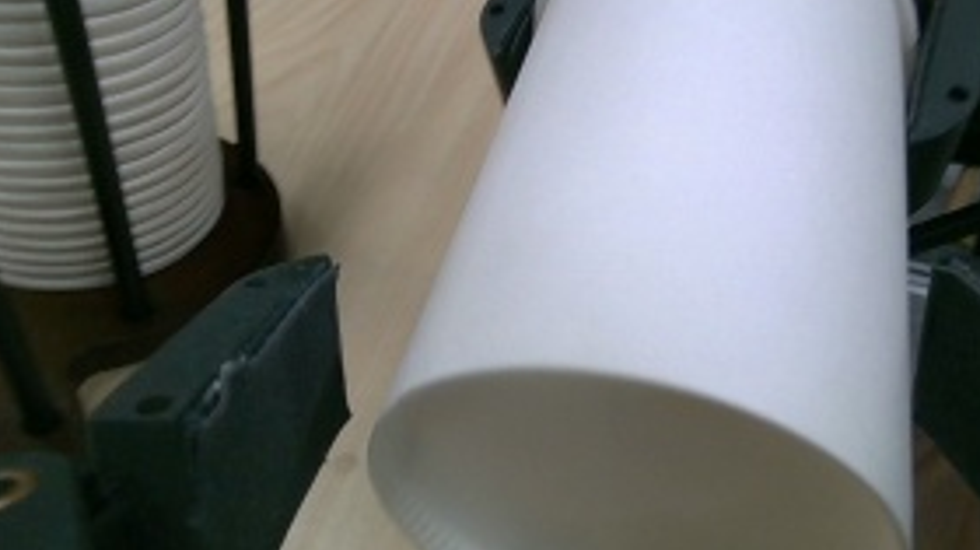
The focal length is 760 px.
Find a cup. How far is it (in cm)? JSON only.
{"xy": [691, 264], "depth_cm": 6.9}
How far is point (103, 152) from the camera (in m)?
0.17
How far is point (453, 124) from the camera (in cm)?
32.7
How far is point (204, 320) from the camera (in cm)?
8.0
